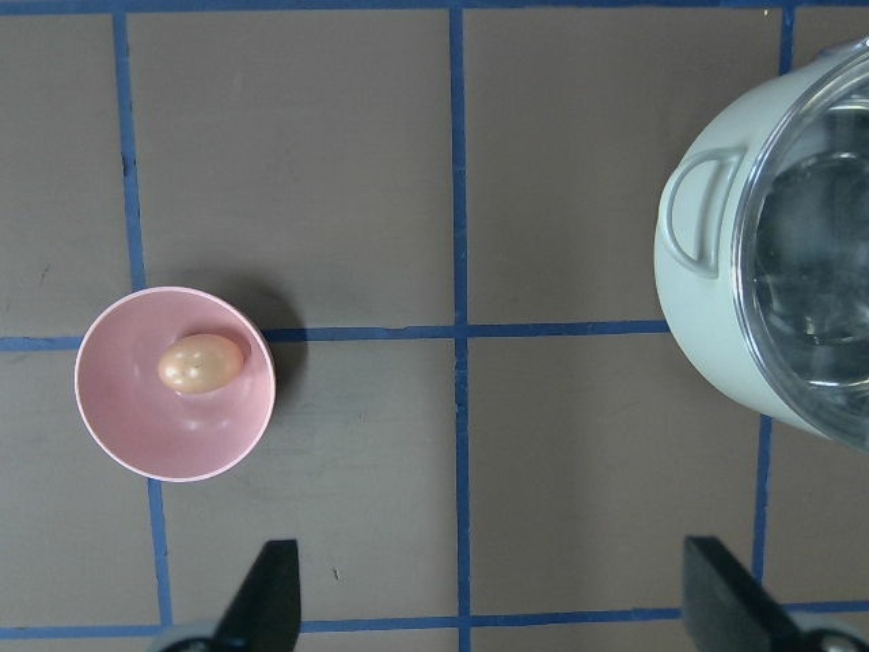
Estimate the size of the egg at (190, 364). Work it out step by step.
Actual size ≈ 5.8 cm
Opposite edges: (158, 364), (242, 364)
Apparent size = 242 − 158 = 84 px
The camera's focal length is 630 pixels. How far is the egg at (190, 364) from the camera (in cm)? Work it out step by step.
Depth = focal length × actual size / apparent size = 630 × 5.8 / 84 = 43.5 cm
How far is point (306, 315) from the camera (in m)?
0.476
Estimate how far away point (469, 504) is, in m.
0.498
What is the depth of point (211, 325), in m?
0.460
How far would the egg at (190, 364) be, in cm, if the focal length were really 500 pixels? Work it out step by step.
Depth = focal length × actual size / apparent size = 500 × 5.8 / 84 = 34.5 cm
